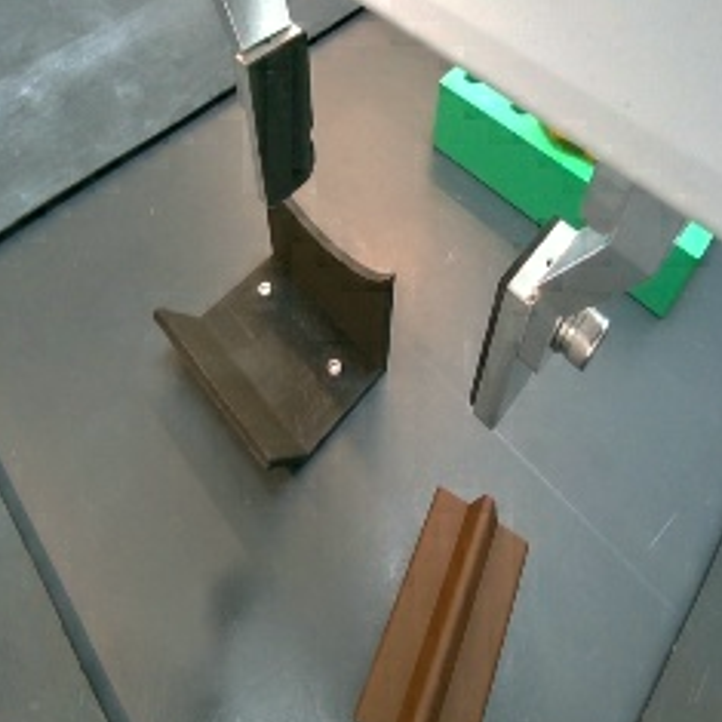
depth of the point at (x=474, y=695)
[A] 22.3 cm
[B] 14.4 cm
A
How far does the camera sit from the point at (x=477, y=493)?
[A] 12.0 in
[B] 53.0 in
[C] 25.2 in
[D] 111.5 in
A
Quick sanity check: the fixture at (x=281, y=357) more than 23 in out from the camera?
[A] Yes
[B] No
B
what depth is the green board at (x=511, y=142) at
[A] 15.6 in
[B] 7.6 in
A
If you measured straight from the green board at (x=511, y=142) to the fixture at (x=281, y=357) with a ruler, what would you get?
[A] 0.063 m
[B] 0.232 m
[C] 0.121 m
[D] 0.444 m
B
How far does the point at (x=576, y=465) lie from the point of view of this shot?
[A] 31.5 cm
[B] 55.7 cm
A
